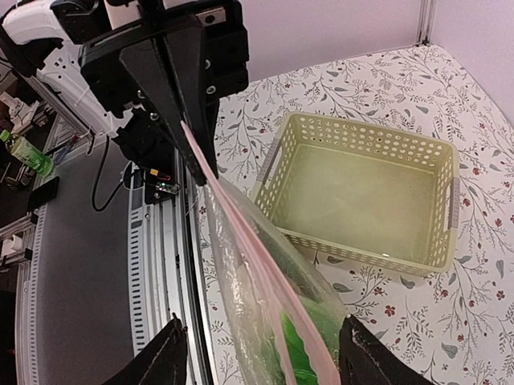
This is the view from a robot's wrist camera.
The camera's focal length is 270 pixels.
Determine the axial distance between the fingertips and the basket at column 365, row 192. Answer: That'd be 13.1 inches.
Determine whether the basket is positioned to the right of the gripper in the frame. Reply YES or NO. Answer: YES
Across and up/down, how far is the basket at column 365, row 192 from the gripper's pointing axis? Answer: Go 7.1 inches right and 4.0 inches down.
